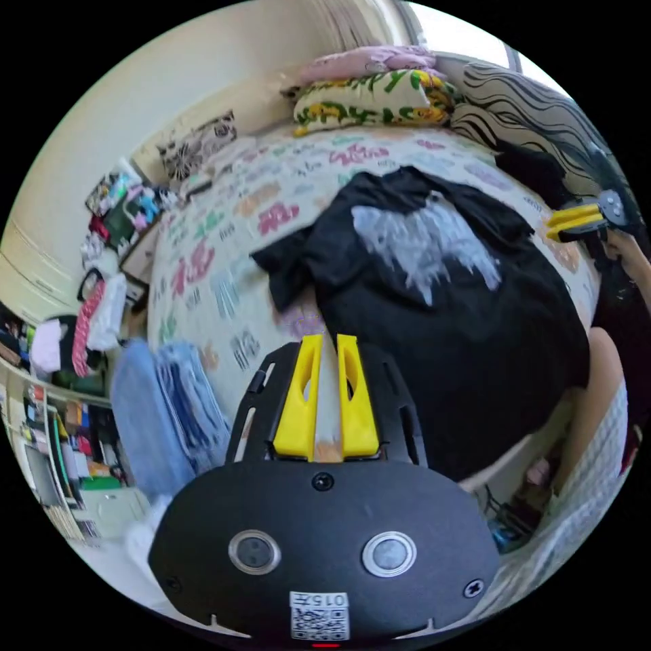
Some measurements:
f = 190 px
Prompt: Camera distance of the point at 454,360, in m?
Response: Approximately 0.256 meters

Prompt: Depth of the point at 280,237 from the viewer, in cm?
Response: Approximately 44.3 centimeters

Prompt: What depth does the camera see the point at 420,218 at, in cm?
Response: Approximately 35.1 centimeters

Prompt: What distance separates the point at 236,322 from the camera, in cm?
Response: Approximately 38.4 centimeters

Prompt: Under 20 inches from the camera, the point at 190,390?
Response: Yep

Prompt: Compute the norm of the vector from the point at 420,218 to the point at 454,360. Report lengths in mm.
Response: Approximately 314 millimeters

